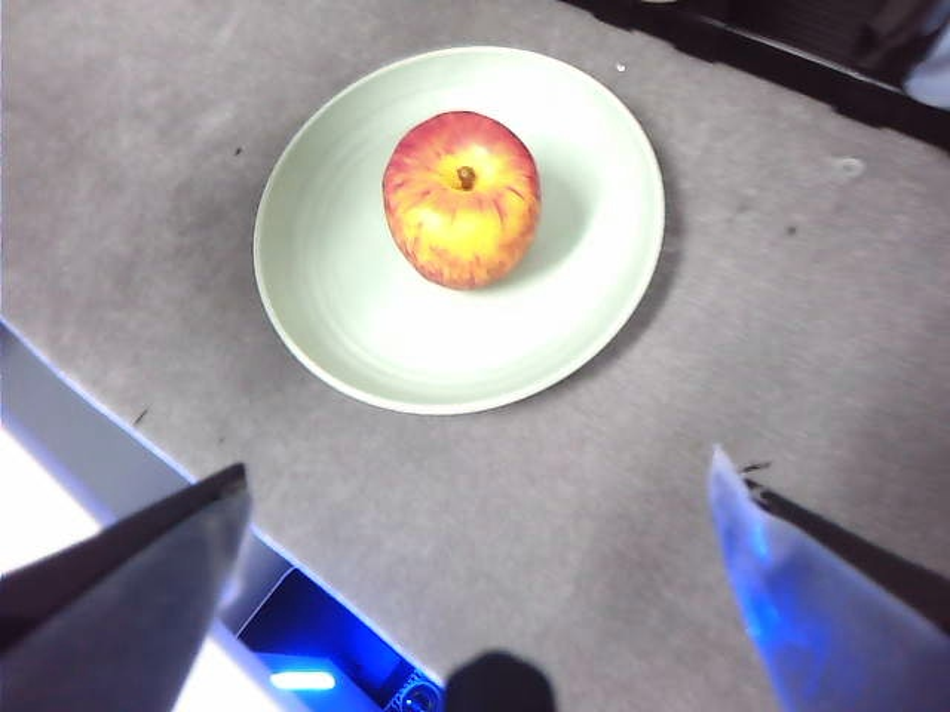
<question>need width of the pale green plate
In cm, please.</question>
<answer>19cm</answer>
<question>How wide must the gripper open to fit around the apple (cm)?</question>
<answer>7cm</answer>
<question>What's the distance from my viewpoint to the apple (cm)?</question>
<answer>28cm</answer>
